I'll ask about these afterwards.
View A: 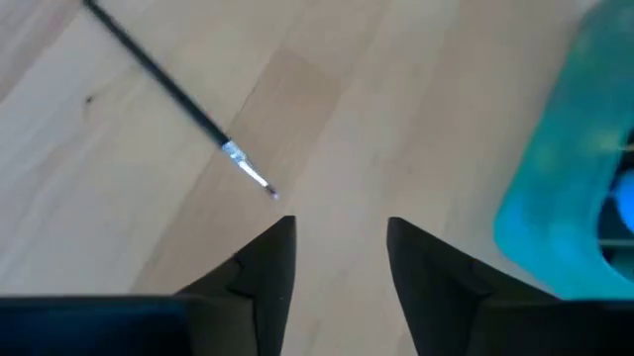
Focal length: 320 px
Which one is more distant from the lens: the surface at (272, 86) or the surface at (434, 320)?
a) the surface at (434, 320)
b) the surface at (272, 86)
b
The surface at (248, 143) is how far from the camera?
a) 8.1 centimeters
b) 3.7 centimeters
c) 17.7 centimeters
c
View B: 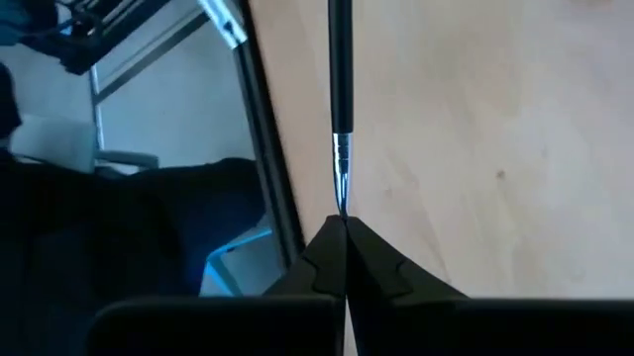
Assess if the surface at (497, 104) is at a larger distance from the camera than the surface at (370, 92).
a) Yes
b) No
b
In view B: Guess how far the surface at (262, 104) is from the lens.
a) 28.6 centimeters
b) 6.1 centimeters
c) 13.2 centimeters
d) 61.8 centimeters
a
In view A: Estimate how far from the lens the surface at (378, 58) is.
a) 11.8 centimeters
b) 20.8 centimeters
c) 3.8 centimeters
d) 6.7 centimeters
b
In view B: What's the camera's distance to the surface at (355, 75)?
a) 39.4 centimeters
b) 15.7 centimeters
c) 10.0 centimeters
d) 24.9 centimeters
d
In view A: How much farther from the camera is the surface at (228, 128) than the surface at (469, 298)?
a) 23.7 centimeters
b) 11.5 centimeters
b
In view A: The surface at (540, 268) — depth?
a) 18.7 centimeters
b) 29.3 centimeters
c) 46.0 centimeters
a
